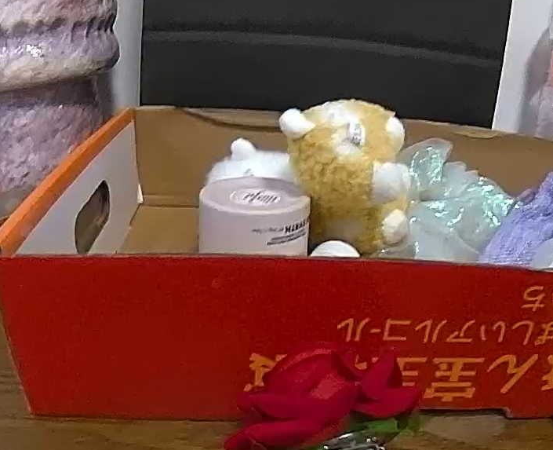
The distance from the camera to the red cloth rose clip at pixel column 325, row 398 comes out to 15.2 centimeters.
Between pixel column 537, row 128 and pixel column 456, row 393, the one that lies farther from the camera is pixel column 537, row 128.
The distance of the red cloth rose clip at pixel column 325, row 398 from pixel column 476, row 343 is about 7.1 centimeters.
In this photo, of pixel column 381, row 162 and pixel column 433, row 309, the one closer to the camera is pixel column 433, row 309.
